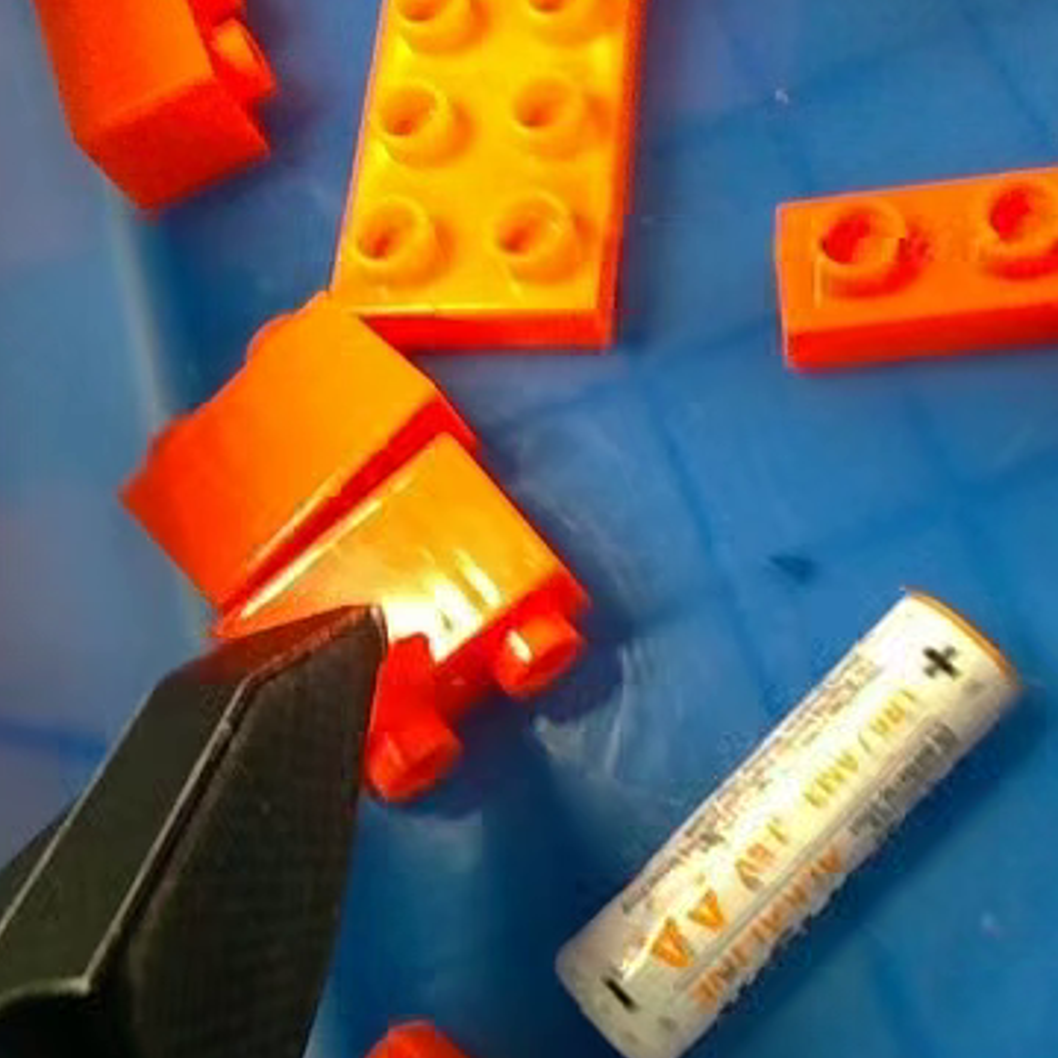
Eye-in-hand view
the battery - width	1.4 centimeters.
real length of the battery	5.1 centimeters.
